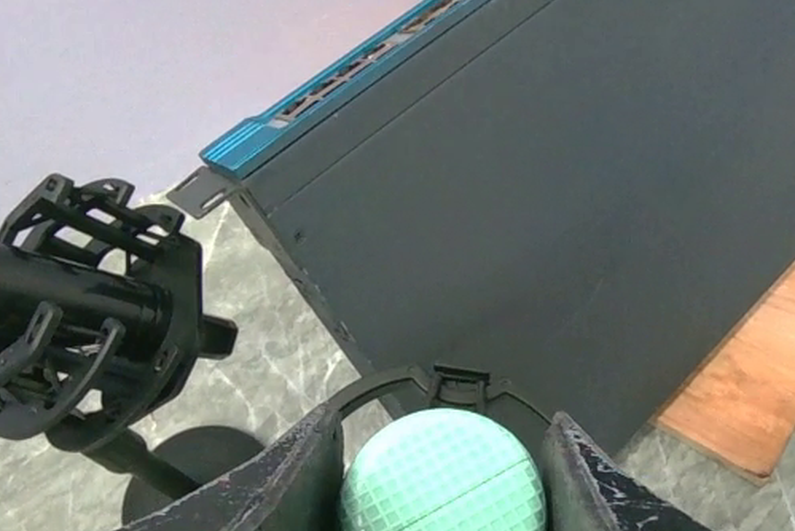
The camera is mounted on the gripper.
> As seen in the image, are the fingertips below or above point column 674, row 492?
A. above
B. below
A
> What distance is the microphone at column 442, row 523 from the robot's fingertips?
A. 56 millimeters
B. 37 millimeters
B
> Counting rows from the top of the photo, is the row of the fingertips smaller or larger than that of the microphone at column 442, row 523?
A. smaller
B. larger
A
